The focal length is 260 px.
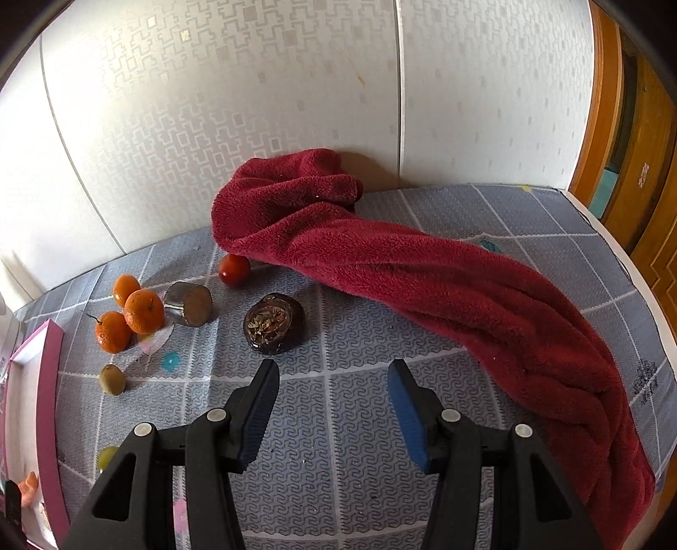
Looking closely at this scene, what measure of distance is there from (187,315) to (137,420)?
9.9 cm

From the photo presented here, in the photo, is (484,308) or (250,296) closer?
(484,308)

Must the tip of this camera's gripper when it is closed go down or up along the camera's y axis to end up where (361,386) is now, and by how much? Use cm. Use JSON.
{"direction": "down", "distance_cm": 2.0}

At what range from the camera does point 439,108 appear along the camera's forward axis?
0.217 m

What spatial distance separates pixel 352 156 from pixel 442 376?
0.780ft

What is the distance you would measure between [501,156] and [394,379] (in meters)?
0.343

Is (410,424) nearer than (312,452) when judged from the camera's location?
Yes

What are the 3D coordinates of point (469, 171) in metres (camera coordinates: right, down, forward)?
(0.182, -0.165, 0.284)

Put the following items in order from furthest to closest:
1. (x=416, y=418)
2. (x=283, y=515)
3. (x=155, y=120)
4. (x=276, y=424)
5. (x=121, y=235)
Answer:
(x=121, y=235), (x=155, y=120), (x=276, y=424), (x=283, y=515), (x=416, y=418)

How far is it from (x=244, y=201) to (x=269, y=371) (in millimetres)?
135

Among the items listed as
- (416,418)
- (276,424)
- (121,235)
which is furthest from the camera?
(121,235)

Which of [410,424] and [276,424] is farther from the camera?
[276,424]

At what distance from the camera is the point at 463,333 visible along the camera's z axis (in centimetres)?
14.7

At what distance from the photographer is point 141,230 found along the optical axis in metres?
0.274

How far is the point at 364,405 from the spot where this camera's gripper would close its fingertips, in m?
0.039

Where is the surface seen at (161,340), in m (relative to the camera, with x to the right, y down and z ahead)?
(-0.150, 0.039, 0.190)

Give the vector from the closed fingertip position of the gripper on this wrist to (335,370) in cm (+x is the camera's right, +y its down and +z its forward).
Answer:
(0.1, 1.2, 3.5)

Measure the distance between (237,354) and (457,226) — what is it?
0.776ft

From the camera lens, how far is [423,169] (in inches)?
11.04

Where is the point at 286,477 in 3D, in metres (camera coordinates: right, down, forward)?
(-0.027, 0.106, 0.122)

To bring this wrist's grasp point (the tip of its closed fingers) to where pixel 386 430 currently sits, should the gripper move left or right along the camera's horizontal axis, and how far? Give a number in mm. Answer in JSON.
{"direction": "right", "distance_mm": 30}

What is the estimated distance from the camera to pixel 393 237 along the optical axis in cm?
15.9

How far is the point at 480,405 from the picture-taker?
135 millimetres

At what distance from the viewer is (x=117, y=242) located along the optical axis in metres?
0.276

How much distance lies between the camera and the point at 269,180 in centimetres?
21.3

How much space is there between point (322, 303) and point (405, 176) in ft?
0.655

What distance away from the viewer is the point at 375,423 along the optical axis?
14.0cm
